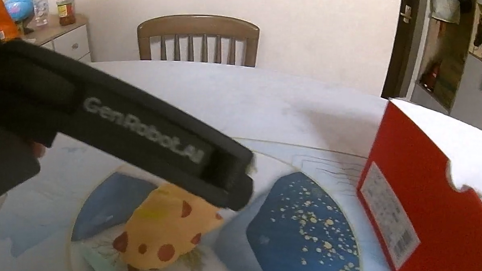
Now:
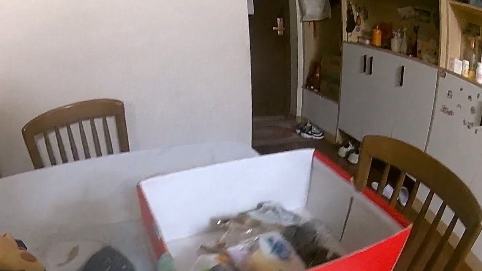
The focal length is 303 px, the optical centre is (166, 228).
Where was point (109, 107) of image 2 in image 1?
[243, 30]
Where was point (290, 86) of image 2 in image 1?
[403, 77]
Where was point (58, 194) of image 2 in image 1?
[208, 91]
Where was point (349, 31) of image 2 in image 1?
[476, 45]
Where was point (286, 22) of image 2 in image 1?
[414, 12]
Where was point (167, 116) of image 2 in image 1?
[299, 58]
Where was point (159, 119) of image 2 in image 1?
[291, 60]
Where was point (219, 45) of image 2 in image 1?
[369, 6]
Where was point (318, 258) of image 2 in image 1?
out of view
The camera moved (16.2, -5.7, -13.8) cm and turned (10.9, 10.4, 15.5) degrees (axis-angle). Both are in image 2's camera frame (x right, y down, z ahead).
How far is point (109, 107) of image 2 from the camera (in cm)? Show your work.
Same point in image 1: (243, 30)
Lens distortion: too large to triangulate
Depth ≈ 119.7 cm
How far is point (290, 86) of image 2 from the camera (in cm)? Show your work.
Same point in image 1: (403, 77)
Lens distortion: too large to triangulate
Depth ≈ 275.2 cm
